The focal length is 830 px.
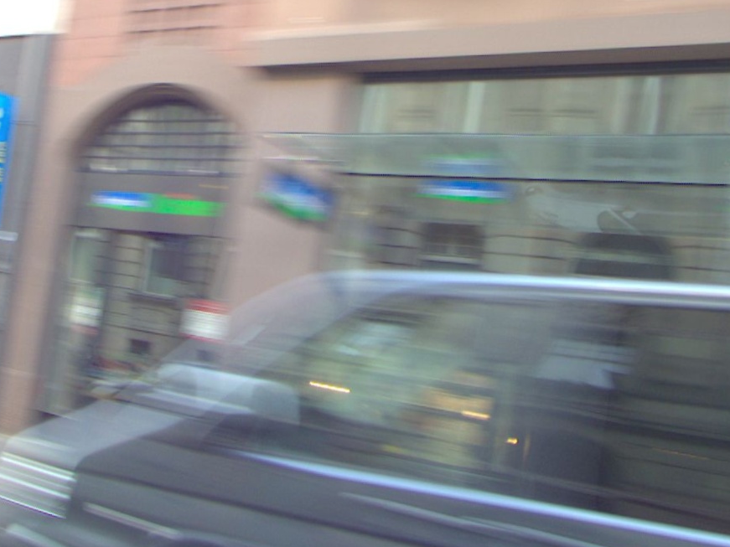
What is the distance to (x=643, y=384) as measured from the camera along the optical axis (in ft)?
7.77

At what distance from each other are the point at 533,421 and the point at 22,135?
8.88 m

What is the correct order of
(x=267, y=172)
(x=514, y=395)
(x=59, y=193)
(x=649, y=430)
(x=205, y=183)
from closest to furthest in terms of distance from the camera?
(x=649, y=430), (x=514, y=395), (x=267, y=172), (x=205, y=183), (x=59, y=193)

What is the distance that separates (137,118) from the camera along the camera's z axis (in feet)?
31.7

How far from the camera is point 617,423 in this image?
7.58 ft

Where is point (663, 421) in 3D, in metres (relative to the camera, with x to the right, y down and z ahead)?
(0.75, 0.37, 2.26)

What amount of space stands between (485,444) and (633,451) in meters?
0.38

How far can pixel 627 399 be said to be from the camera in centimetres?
236

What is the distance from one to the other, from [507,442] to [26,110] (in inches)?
349

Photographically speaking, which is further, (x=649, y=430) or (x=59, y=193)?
(x=59, y=193)

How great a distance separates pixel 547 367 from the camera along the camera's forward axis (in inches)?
99.6

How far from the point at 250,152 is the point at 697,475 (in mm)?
6455

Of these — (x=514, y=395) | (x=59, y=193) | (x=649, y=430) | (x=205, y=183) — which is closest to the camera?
(x=649, y=430)

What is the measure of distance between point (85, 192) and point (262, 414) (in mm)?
7668

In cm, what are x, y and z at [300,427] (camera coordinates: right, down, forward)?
(-24, 55, 307)

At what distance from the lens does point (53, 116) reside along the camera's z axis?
9.70m

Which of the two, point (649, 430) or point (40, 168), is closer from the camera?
point (649, 430)

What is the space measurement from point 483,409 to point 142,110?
7.94 m

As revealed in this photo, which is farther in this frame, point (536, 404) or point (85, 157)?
point (85, 157)

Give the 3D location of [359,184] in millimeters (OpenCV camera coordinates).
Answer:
(-85, -846, 8375)

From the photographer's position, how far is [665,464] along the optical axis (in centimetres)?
229

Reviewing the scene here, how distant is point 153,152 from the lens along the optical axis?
9.39 meters

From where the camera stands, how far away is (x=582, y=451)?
2.36 meters
